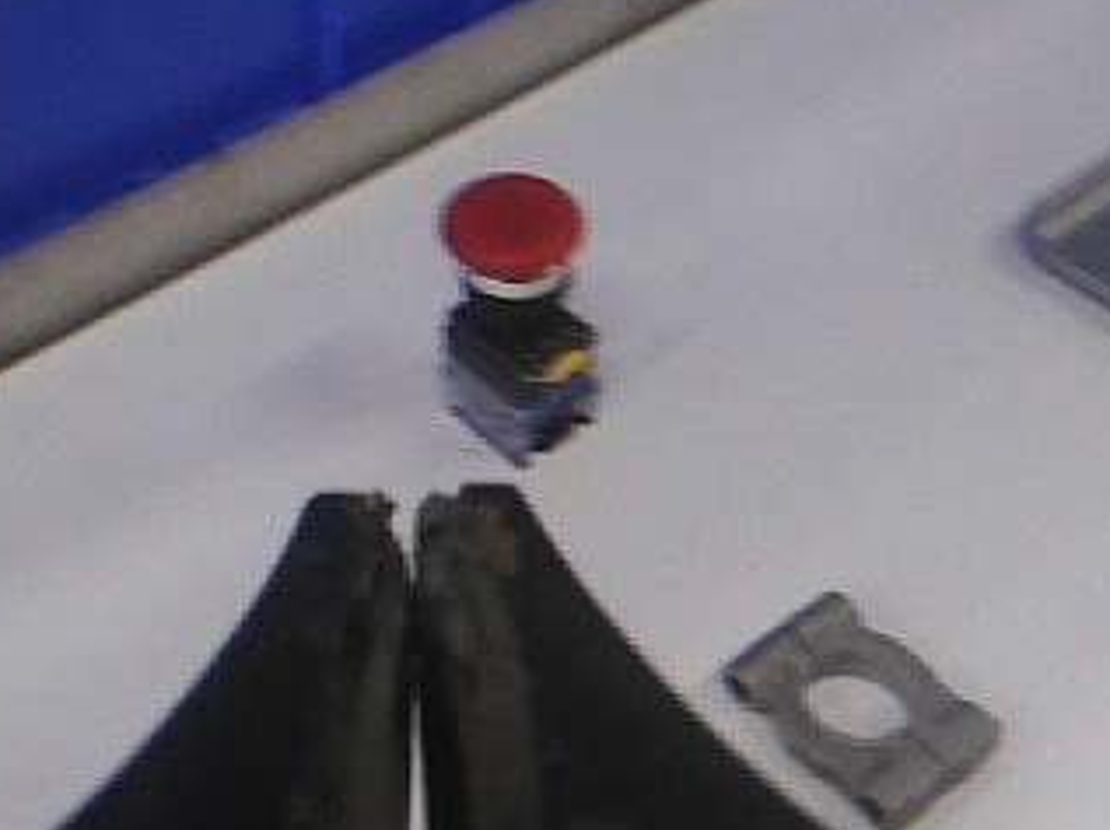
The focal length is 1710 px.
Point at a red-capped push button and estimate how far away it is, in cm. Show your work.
Pixel: (516, 229)
Edges: (447, 214), (581, 240)
Apparent span = sqrt((581 - 447)^2 + (240 - 214)^2) = 136 px
Actual span ≈ 3.5 cm
Distance from the camera = focal length * actual span / apparent span = 1710 * 3.5 / 136 = 44.0 cm
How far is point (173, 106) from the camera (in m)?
0.53
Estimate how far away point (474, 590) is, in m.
0.10
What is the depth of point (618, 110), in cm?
60.6
